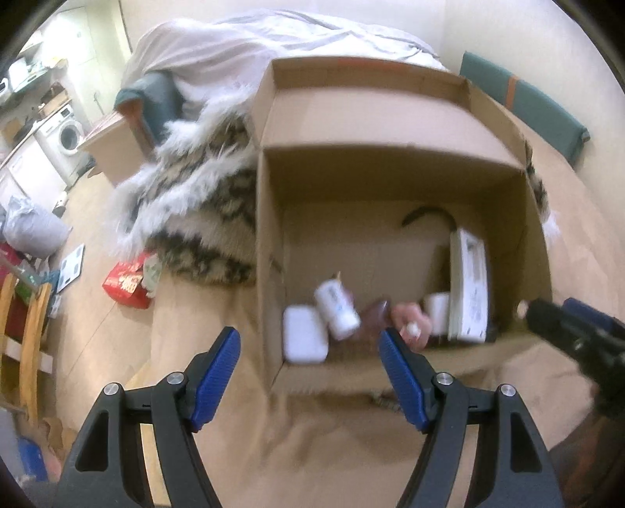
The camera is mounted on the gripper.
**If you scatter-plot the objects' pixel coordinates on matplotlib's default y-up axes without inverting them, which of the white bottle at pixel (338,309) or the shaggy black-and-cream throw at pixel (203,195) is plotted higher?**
the white bottle

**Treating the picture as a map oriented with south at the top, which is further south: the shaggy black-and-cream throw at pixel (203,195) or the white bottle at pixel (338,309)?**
the shaggy black-and-cream throw

